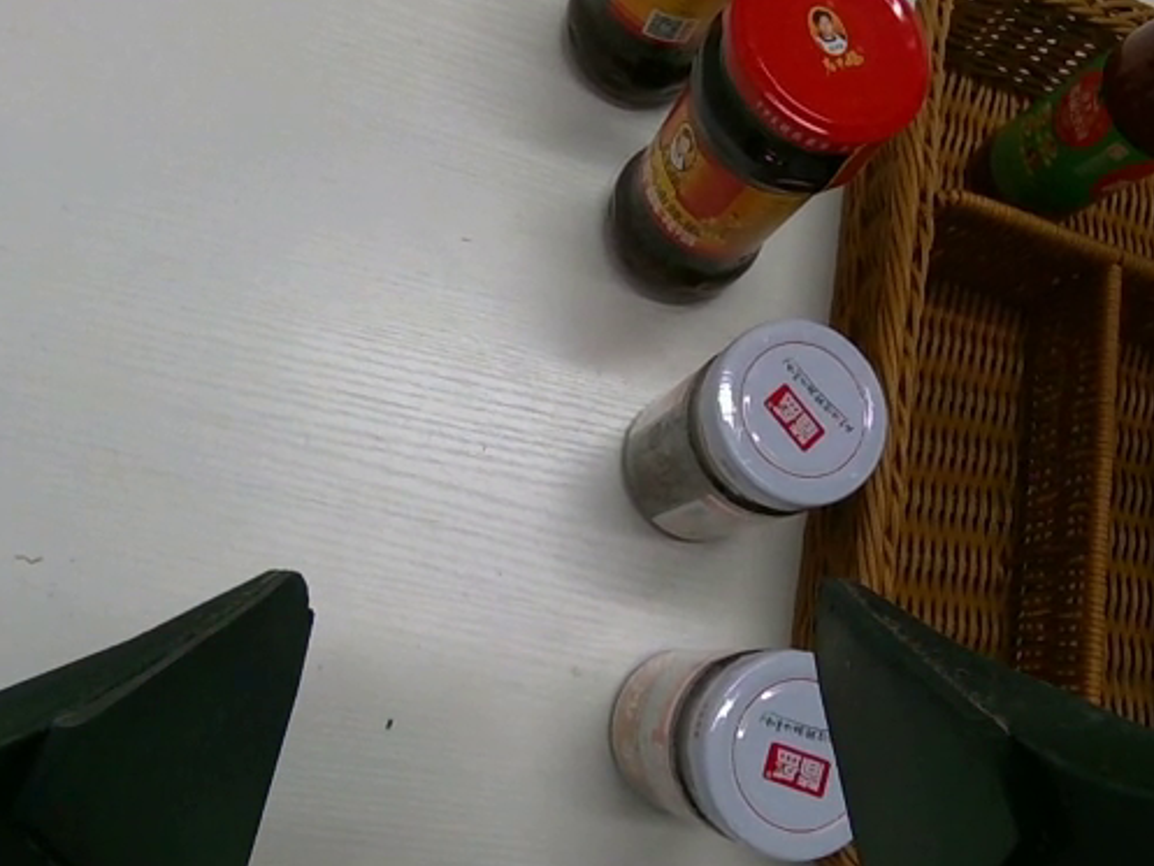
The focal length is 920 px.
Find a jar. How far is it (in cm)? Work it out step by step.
Position in the image: (774, 433)
Opposite edges: (725, 352), (779, 515)
Apparent size = √((779 - 725)² + (515 - 352)²) = 172 px
Physical size ≈ 5.4 cm
Distance = focal length · physical size / apparent size = 920 · 5.4 / 172 = 28.9 cm
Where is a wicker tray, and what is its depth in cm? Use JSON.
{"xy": [1094, 518], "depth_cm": 35.6}
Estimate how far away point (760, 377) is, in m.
0.285
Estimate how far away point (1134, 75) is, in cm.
34.2
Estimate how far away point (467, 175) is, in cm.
37.1
